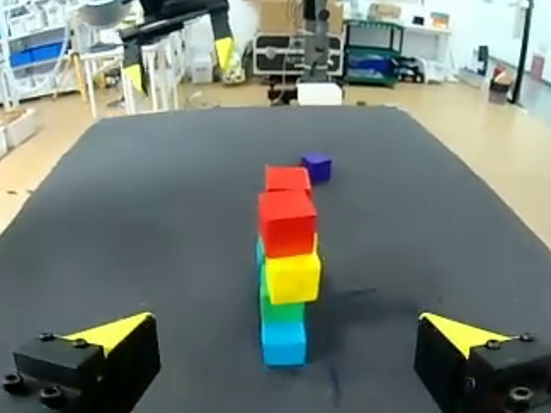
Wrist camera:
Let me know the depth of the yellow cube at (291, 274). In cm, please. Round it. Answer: Its depth is about 21 centimetres.
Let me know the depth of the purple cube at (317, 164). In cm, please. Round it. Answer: Its depth is about 47 centimetres.
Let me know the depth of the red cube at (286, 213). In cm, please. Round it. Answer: Its depth is about 21 centimetres.
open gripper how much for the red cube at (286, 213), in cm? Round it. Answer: Maybe 3 centimetres.
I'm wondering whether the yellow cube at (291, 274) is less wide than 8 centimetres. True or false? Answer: true
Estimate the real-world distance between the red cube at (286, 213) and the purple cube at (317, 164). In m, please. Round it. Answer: ~0.26 metres
